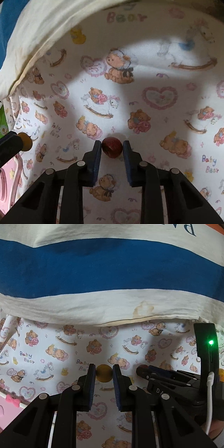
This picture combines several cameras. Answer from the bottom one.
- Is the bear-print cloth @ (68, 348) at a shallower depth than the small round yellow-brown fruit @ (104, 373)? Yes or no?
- no
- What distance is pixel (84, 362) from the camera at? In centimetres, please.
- 21.0 centimetres
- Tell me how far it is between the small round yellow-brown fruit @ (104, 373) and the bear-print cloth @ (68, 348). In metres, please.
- 0.120 metres
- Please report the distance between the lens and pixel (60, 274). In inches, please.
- 3.1 inches
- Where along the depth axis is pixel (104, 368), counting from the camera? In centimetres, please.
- 11.5 centimetres
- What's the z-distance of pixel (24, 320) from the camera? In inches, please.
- 6.4 inches
